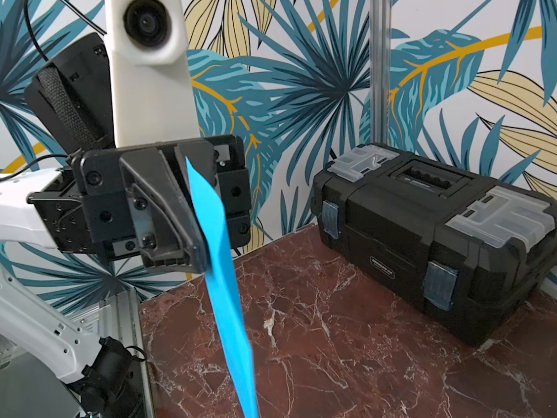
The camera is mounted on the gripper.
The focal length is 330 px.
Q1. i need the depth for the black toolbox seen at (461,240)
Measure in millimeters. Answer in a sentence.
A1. The distance from the camera to the black toolbox seen at (461,240) is 483 mm.

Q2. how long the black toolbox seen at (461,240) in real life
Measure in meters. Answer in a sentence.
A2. The real-world length of the black toolbox seen at (461,240) comes to approximately 0.407 m.

